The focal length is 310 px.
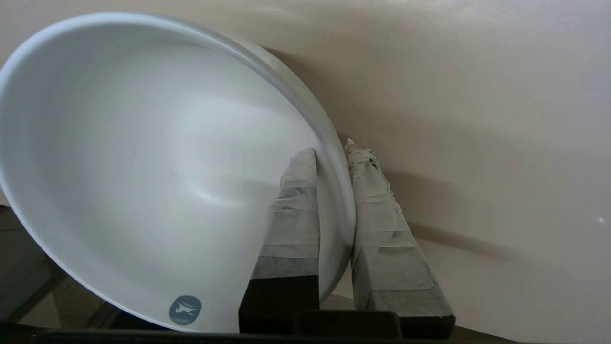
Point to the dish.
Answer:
(143, 157)

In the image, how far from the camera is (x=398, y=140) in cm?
16.0
